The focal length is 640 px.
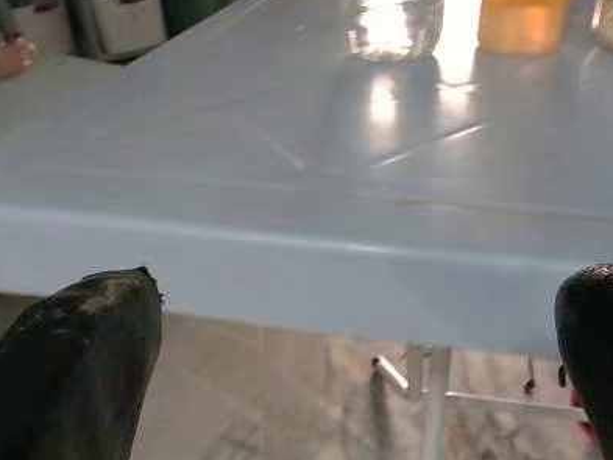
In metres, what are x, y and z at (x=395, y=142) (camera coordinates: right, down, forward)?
(0.040, -0.039, 0.286)

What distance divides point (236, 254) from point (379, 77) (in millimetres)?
183

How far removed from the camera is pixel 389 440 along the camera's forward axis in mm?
1068

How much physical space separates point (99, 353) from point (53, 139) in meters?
0.27

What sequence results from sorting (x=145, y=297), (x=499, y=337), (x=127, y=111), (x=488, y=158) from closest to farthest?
(x=145, y=297)
(x=499, y=337)
(x=488, y=158)
(x=127, y=111)

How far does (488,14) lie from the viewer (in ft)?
1.27

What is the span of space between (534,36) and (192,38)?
0.24m

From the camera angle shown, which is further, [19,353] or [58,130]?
[58,130]

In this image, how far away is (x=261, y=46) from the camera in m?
0.44

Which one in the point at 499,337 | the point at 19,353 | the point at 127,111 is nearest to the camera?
the point at 19,353

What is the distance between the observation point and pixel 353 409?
3.719 ft

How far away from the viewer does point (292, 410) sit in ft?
3.73

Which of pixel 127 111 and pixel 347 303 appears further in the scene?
pixel 127 111

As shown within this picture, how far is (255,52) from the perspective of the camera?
1.408 ft

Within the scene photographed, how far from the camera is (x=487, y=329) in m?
0.20

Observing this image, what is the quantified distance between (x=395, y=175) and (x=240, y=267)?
0.08m

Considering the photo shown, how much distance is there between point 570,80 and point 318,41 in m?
0.17

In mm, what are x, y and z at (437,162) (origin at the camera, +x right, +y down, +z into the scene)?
(55, -28, 266)

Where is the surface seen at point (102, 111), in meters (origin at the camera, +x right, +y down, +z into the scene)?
(-0.110, -0.064, 0.350)

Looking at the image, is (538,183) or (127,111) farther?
(127,111)

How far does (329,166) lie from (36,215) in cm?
11.8

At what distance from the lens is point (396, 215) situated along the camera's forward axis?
0.23 meters

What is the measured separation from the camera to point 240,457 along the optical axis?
105.7 cm
